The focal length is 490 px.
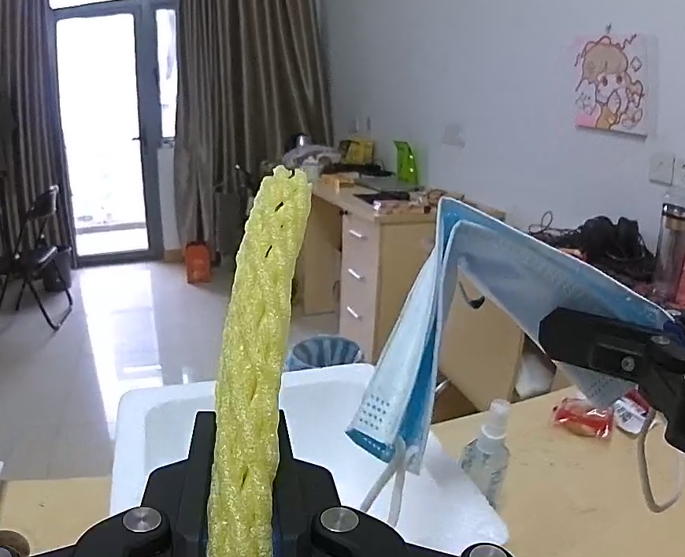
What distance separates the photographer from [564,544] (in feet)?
1.174

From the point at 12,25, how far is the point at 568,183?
3481 mm

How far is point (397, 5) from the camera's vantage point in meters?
2.322

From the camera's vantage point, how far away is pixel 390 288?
173.9cm

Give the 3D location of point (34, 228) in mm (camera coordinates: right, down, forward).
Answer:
(-1963, -351, 2664)

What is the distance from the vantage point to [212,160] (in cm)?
325.9

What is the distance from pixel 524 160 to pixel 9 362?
244.1cm

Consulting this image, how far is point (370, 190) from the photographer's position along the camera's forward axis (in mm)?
2192

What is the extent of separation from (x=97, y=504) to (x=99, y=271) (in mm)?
3291

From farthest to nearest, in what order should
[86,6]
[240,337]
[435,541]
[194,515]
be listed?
[86,6]
[435,541]
[240,337]
[194,515]

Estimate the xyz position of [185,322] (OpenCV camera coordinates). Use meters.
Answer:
(-0.837, 0.237, 2.498)

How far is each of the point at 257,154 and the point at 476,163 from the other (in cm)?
191.2

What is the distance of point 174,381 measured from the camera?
6.344 feet

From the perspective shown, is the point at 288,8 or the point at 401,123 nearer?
the point at 401,123

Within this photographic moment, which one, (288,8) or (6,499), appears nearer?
(6,499)

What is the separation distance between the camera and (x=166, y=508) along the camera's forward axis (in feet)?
0.253

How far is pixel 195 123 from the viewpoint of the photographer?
3.193m

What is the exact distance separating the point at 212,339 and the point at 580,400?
2.028 m

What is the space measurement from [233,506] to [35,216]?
2621 mm

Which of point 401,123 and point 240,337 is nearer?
point 240,337

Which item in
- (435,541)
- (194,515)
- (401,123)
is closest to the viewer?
(194,515)

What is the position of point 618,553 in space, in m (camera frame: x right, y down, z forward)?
(0.268, 0.237, 0.338)

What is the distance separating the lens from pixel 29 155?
110.85 inches
